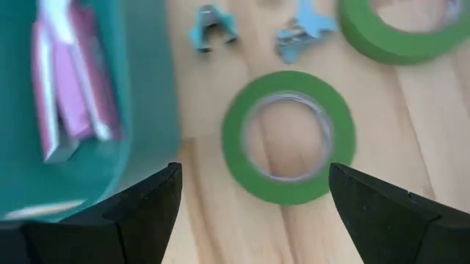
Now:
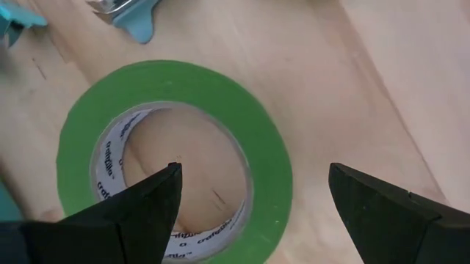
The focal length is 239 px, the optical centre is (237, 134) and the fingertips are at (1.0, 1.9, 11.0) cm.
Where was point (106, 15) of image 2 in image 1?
[277, 44]
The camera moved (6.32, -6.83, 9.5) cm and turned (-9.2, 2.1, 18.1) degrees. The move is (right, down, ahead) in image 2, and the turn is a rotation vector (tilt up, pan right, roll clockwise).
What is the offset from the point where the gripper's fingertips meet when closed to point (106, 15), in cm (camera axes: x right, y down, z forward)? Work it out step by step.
Same point in image 1: (277, 44)
Lens distortion: small
Corrected for the turn = (277, 44) rotated by (9.2, -2.1, -18.1) degrees = (233, -10)
Disparity in x = 233 - 106 = 127 px
Pixels from centre = 233 - 237 = -4 px
Depth = (focal length * move right - pixels from centre * move ahead) / disparity = (239 * 6.32 - (-4) * 9.5) / 127 = (1510.48 - (-38)) / 127 = 1548.48 / 127 = 12.2 cm
Right of the camera = (x - centre x) * depth / focal length = (106 - 237) * 12.2 / 239 = -6.7 cm
Down from the camera = (y - centre y) * depth / focal length = (15 - 134) * 12.2 / 239 = -6.1 cm
Offset = (right, down, depth) - fingertips = (-6.7, -6.1, 12.2) - (1.0, 1.9, 11.0) = (-7.7, -8.0, 1.2) cm
Is that point where the fingertips would close? no
